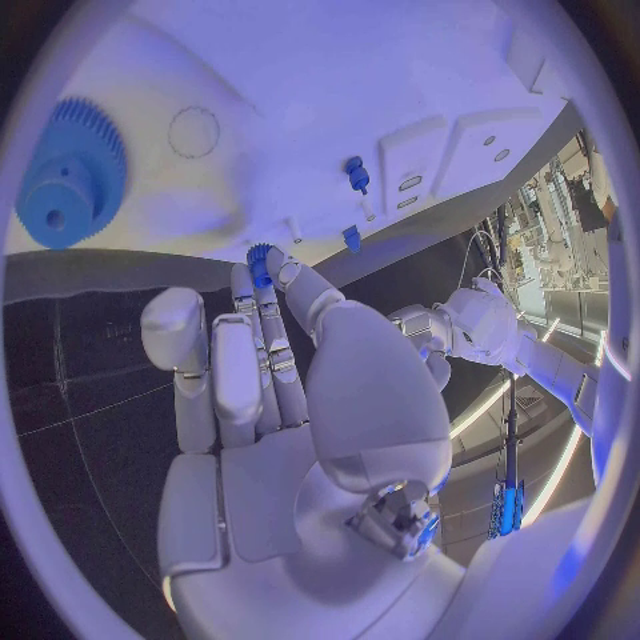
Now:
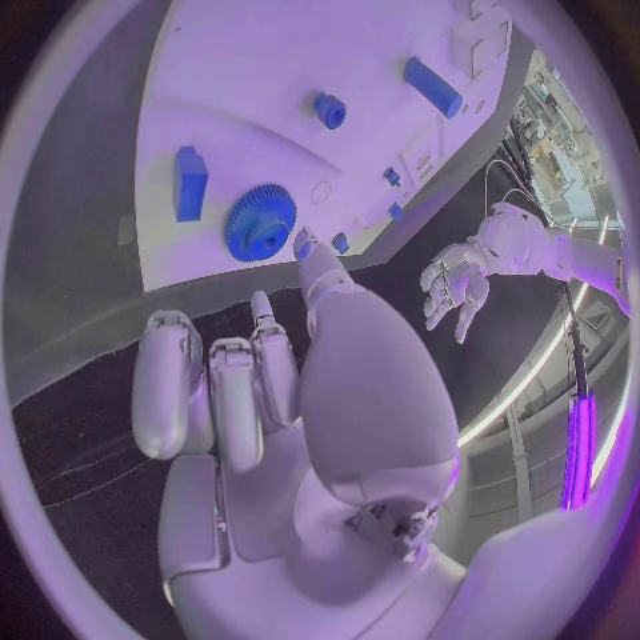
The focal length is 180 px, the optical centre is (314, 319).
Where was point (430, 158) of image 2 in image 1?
[419, 182]
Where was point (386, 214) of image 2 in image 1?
[338, 235]
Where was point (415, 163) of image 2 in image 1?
[398, 176]
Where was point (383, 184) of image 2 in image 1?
[341, 182]
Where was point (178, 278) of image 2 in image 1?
out of view
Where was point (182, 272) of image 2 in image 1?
out of view
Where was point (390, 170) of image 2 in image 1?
[357, 161]
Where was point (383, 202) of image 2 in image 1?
[337, 213]
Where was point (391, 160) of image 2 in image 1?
[363, 146]
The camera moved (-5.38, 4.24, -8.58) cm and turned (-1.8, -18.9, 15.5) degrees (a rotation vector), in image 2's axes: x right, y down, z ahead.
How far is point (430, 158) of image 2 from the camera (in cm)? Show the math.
Match in image 1: (419, 182)
Lens distortion: too large to triangulate
Depth ~ 18.4 cm
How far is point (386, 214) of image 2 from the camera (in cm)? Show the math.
Match in image 1: (338, 235)
Lens distortion: too large to triangulate
Depth ~ 29.5 cm
